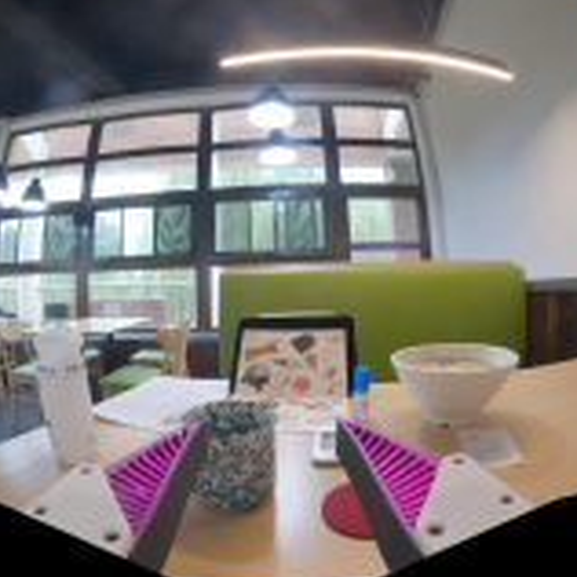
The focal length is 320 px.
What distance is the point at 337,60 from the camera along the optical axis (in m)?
2.586

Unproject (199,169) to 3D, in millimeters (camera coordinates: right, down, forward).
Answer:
(-924, -1251, 3091)

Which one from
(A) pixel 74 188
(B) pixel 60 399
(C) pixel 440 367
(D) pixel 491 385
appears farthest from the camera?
(A) pixel 74 188

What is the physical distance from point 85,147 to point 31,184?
1062 mm

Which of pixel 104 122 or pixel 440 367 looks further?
pixel 104 122

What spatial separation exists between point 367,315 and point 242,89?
9.479 ft

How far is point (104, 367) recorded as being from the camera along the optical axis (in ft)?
8.404

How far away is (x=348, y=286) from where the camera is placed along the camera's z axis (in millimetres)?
1225

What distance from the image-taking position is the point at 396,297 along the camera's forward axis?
1193 mm

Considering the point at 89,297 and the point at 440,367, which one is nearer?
the point at 440,367

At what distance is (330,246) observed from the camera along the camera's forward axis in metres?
3.121

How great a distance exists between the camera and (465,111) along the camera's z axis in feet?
6.355

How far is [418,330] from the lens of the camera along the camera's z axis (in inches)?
45.92

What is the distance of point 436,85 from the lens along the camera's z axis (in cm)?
231.2

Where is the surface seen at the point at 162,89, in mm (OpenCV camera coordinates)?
(-1325, -2168, 2742)

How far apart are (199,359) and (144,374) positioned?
1.001 meters

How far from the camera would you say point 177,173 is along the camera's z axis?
120.86 inches

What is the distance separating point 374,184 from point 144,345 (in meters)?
2.802

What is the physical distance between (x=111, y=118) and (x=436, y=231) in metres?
3.701

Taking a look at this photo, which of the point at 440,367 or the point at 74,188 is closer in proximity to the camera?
the point at 440,367

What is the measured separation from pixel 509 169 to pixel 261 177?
235.7 cm

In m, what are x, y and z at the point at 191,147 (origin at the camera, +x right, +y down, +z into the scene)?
(-1.015, -1.511, 3.062)

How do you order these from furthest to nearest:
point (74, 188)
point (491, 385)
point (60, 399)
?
point (74, 188)
point (491, 385)
point (60, 399)
